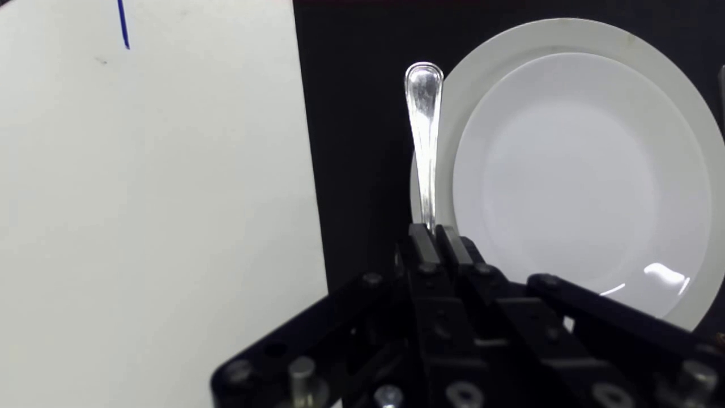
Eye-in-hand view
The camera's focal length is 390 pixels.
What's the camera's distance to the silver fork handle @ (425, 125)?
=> The camera is 18.5 centimeters from the silver fork handle @ (425, 125).
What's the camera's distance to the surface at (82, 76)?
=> The camera is 23.1 centimeters from the surface at (82, 76).
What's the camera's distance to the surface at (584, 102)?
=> The camera is 27.2 centimeters from the surface at (584, 102).
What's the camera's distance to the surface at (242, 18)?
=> The camera is 24.7 centimeters from the surface at (242, 18).
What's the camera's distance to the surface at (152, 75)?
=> The camera is 23.7 centimeters from the surface at (152, 75).
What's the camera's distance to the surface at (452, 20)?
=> The camera is 27.0 centimeters from the surface at (452, 20).
